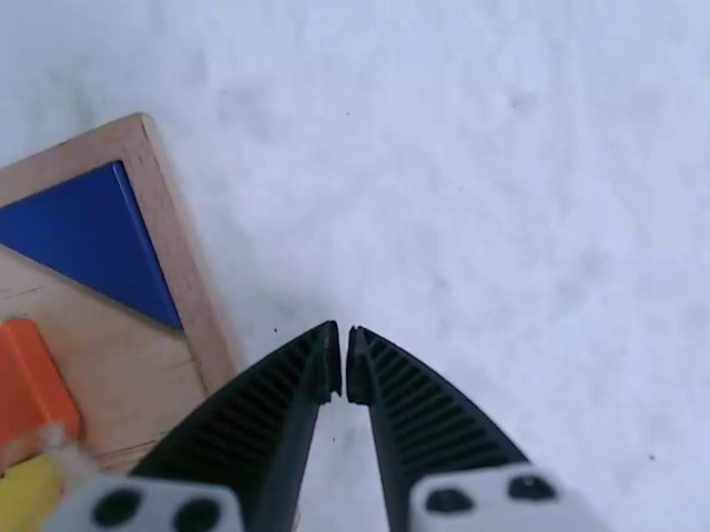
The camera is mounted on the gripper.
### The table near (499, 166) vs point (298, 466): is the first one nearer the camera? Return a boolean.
False

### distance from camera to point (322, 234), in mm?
Approximately 139 mm

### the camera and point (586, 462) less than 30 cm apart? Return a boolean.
True

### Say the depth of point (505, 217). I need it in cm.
Approximately 13.4 cm

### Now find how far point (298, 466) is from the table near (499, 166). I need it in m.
Approximately 0.089 m

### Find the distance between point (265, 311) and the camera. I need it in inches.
Approximately 5.6 in

